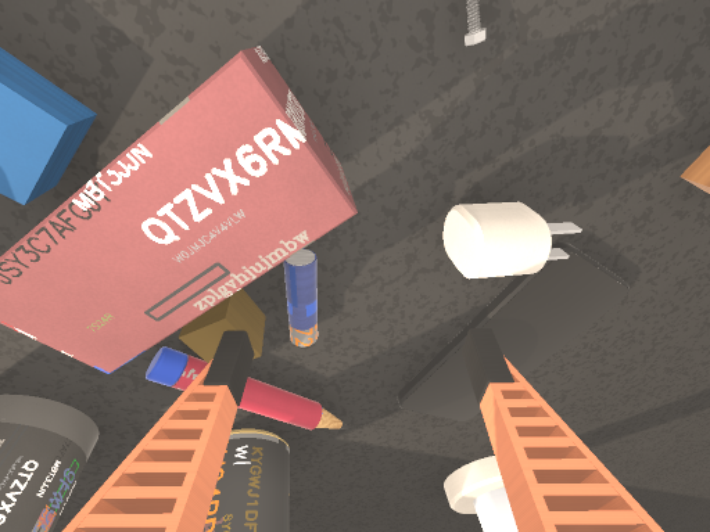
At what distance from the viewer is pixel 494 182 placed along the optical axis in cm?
13.9

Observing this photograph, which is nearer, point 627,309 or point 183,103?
point 183,103

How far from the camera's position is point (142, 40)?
0.311ft

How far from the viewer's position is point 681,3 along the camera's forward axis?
110mm

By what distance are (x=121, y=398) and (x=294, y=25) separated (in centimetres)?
20.8

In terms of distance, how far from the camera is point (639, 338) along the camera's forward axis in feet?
0.752

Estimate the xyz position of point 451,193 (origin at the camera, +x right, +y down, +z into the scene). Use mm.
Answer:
(42, -32, 139)

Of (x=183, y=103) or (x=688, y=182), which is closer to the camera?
(x=183, y=103)

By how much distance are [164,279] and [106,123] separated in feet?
0.195

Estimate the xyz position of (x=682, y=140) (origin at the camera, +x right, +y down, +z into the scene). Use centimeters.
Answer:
(14.5, -5.5, 14.1)

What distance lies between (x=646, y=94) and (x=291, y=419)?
23.2 cm

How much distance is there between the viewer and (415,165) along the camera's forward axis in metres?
0.130

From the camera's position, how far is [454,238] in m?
0.137

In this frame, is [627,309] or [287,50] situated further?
[627,309]

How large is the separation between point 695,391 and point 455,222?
0.342 m

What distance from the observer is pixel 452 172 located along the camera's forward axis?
13.4cm

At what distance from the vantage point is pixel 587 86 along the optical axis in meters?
0.122
